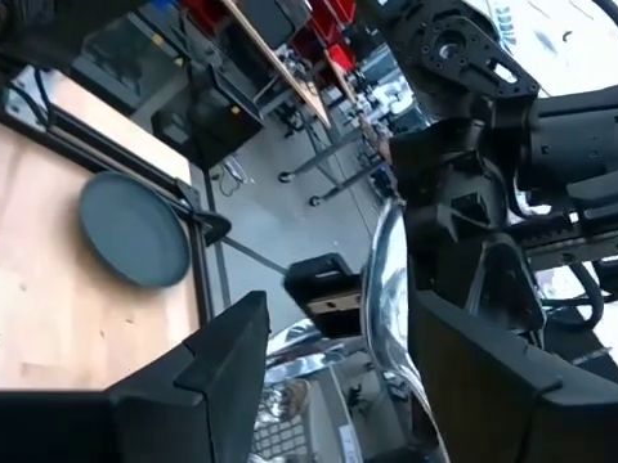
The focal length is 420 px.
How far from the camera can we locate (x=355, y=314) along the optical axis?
0.832 ft

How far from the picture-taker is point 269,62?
10.569 ft

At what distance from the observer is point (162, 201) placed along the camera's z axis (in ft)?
2.224

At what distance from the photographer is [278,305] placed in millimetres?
2669

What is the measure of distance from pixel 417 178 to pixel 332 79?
430.4 cm

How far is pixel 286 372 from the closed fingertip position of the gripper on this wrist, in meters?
0.418

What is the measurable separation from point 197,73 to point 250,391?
2.662 metres

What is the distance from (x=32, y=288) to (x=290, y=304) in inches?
95.64

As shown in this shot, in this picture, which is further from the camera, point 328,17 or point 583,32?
point 328,17

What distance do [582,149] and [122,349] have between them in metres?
0.505

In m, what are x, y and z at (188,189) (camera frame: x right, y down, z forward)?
(-0.231, -0.080, 0.787)

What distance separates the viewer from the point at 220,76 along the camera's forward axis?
244.4cm

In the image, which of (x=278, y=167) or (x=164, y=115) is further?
(x=278, y=167)

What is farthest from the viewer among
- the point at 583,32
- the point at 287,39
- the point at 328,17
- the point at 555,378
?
the point at 328,17

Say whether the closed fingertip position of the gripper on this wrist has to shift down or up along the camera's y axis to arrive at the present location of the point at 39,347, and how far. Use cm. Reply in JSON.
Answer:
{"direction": "down", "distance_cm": 10.2}

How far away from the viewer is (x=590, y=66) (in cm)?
372.1

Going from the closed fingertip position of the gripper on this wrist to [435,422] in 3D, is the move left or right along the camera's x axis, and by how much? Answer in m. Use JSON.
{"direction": "right", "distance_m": 0.020}

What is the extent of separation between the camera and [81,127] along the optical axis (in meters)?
0.616

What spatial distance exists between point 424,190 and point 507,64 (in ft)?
0.303

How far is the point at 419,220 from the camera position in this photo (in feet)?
0.686

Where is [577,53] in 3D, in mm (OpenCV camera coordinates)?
(2422, -1611, 3774)

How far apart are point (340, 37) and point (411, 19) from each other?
15.055ft

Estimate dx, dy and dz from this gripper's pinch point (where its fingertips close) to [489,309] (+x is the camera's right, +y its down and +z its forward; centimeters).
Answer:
(7.2, 1.6, 7.5)

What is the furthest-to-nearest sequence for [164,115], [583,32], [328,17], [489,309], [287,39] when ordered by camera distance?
[328,17]
[583,32]
[287,39]
[164,115]
[489,309]

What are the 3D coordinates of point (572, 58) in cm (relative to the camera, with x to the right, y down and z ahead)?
(239.4, -157.7, 380.3)

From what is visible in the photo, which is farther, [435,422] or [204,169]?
[204,169]

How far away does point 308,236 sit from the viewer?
12.399ft
